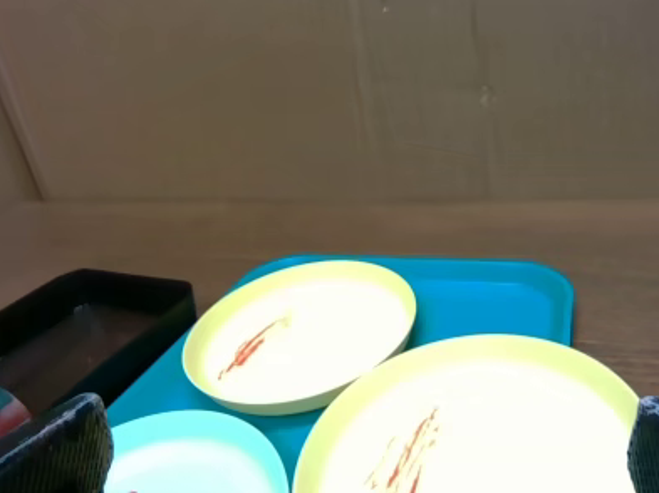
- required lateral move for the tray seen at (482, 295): Right.
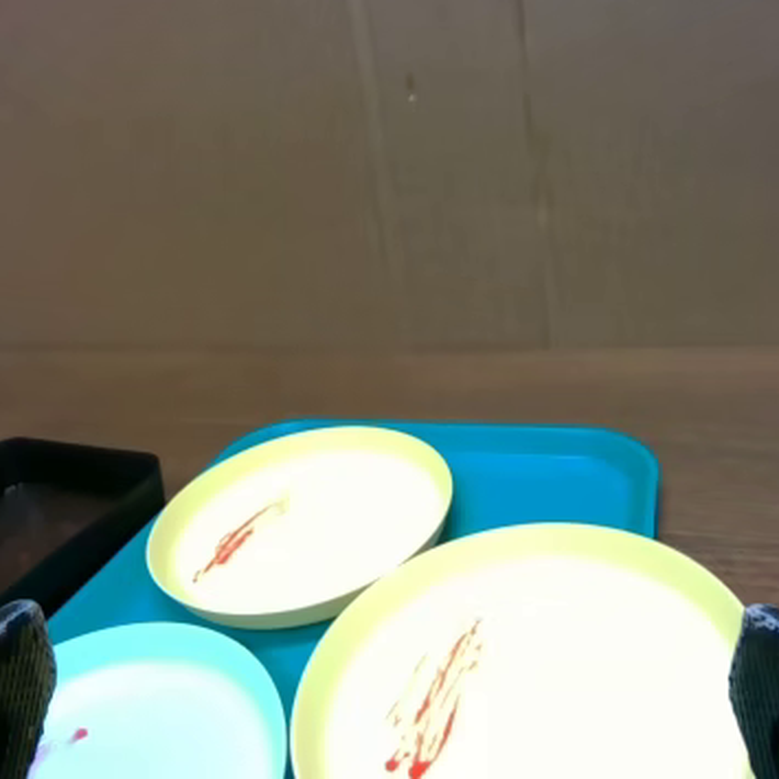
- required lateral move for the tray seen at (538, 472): Right.
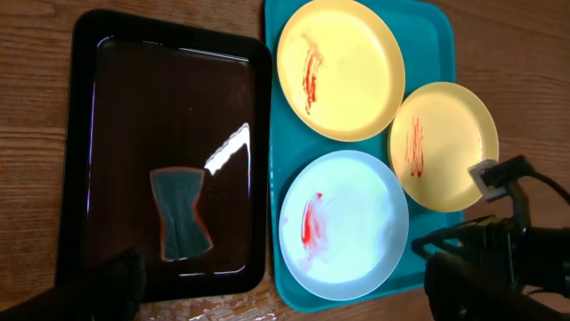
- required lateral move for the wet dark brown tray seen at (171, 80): Left.
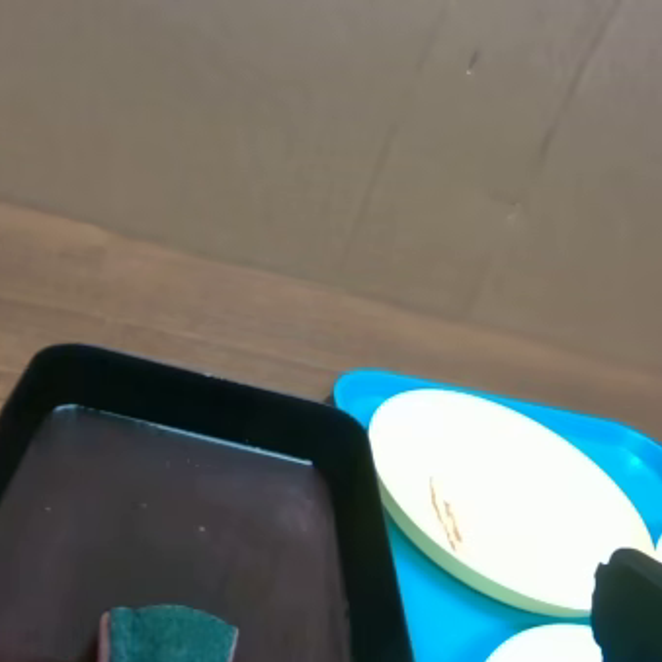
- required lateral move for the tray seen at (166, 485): Left.
